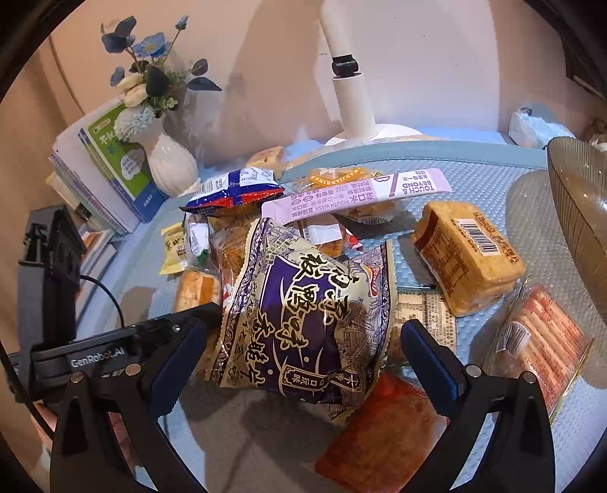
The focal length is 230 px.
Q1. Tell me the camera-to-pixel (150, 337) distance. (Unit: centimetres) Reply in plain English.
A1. The depth is 10.0 centimeters.

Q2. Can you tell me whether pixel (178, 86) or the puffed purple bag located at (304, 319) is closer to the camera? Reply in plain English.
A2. Should be the puffed purple bag located at (304, 319).

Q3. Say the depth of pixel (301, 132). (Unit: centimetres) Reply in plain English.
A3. 39.7 centimeters or so.

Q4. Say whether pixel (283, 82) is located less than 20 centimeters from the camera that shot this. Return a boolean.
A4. False

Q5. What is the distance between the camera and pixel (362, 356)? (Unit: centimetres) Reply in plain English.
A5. 10.8 centimeters, roughly.

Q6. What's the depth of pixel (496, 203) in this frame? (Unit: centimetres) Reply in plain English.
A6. It's 16.8 centimeters away.

